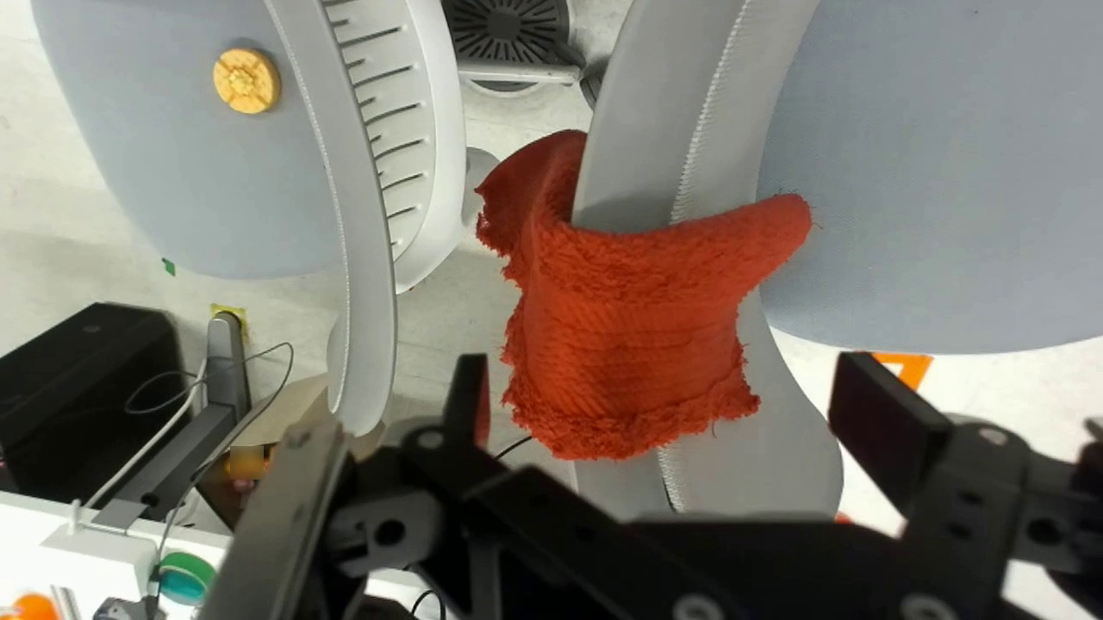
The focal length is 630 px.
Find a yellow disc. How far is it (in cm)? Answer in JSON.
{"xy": [246, 76], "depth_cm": 73.5}
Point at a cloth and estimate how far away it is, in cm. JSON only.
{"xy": [622, 354], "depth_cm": 25.2}
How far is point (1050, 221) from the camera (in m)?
0.620
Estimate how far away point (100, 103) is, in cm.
79.3
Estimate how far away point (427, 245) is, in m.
0.733
